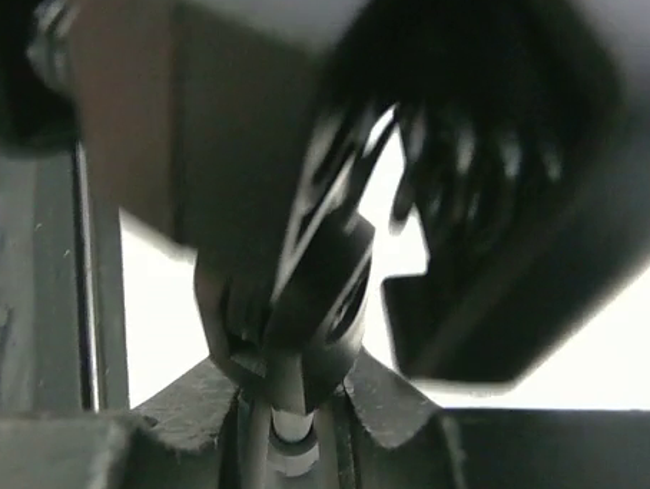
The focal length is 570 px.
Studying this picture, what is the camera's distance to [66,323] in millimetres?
385

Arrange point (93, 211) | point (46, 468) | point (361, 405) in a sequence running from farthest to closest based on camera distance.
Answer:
point (93, 211), point (361, 405), point (46, 468)

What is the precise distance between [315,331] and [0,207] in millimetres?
429

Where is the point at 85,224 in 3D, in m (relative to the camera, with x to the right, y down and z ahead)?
(-0.179, -0.015, 0.413)

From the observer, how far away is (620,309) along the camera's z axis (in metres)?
0.335

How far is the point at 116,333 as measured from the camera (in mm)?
380

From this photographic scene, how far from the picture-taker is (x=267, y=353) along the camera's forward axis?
3.00 inches

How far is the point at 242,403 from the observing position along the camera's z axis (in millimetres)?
85

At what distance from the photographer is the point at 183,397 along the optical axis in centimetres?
8.5

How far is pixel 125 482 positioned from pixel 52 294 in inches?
15.80

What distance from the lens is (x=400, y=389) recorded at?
0.296 feet

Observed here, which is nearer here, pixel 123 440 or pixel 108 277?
pixel 123 440

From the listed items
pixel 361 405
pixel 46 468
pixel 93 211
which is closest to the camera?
pixel 46 468

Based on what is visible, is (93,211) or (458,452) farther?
(93,211)

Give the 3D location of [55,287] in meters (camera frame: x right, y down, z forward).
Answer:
(-0.193, 0.031, 0.395)

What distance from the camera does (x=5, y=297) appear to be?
1.303 ft

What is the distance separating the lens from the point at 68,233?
408 mm

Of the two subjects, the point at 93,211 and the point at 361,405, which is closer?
the point at 361,405

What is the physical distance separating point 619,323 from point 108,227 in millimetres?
344

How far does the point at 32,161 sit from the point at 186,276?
167 mm

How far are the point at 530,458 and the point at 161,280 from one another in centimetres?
37.4

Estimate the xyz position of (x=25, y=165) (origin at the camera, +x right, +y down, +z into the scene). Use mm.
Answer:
(-235, -62, 431)

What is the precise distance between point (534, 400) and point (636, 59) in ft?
1.058
